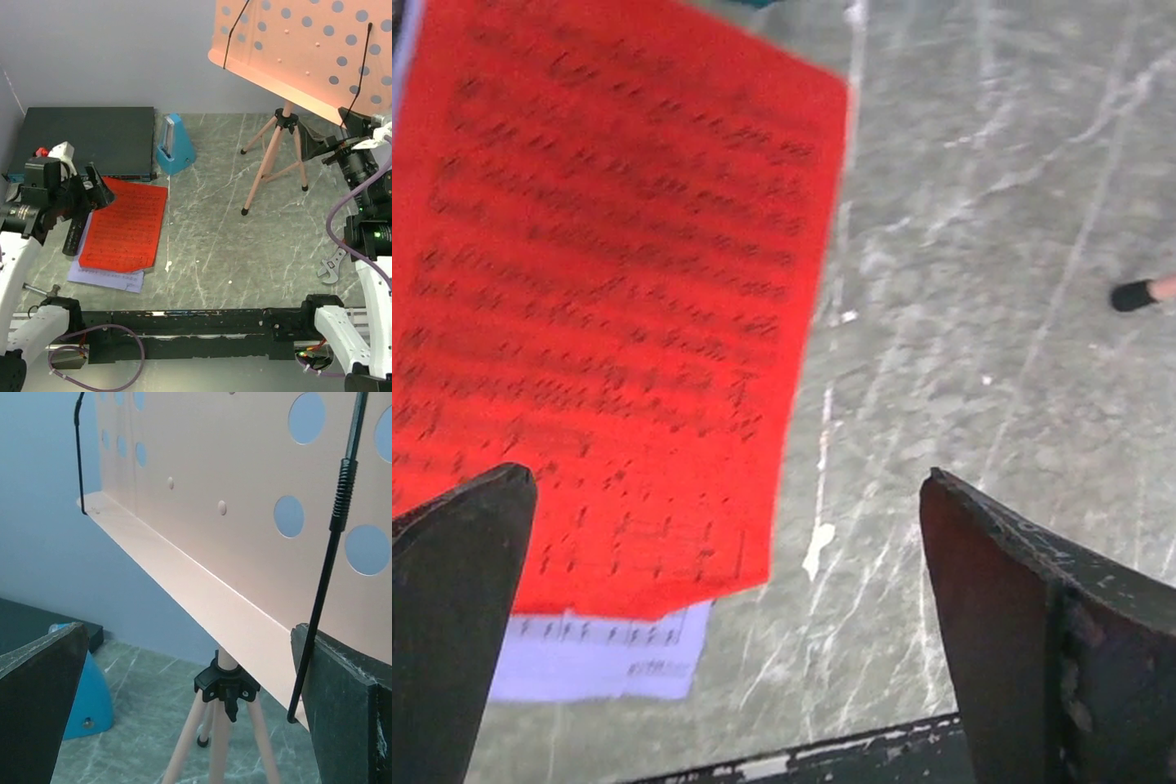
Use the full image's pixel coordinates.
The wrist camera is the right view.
Question: Is the red music sheet seen at 604,295 leftwards compared to the claw? Return a boolean.
Answer: True

Question: What forward distance along the tool axis separates the fingertips from the red music sheet seen at 604,295?
Answer: 0.167 m in the pointing direction.

